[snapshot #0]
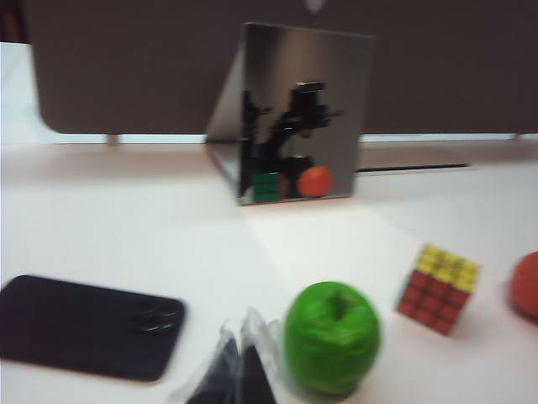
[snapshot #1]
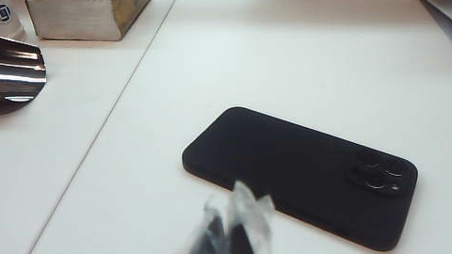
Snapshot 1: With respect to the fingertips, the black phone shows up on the right side of the frame.
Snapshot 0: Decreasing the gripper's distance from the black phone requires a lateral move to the left.
